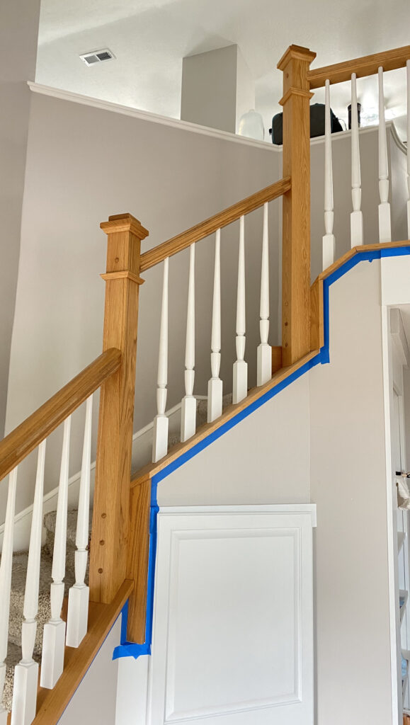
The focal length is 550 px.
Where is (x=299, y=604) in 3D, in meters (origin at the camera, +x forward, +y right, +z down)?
(2.02, 0.35, 0.89)

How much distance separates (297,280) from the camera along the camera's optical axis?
222 centimetres

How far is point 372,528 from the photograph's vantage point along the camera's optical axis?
2012 mm

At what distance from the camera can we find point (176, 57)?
449 cm

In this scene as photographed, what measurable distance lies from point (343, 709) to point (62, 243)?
2.53 m

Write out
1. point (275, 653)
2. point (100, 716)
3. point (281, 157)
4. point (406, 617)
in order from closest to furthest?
1. point (100, 716)
2. point (275, 653)
3. point (406, 617)
4. point (281, 157)

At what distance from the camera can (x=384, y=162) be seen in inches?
85.0

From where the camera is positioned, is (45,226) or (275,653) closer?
(275,653)

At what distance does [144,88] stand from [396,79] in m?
2.21

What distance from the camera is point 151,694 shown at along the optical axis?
176cm

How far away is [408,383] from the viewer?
340 centimetres

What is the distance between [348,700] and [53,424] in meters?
1.46

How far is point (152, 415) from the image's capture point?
10.4ft

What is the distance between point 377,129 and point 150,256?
209 cm

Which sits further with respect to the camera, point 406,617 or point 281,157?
point 281,157

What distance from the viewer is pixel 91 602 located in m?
1.72

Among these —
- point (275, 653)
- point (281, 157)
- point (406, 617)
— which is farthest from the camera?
point (281, 157)

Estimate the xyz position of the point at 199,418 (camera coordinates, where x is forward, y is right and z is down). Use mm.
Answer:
(2852, -29, 288)

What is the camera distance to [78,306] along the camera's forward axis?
3.04m

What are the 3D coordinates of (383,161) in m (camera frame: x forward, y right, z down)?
(2.16, 0.70, -0.79)

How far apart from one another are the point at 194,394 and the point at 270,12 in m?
2.87

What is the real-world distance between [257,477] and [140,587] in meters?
0.56

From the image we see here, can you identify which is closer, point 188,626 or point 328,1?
point 188,626
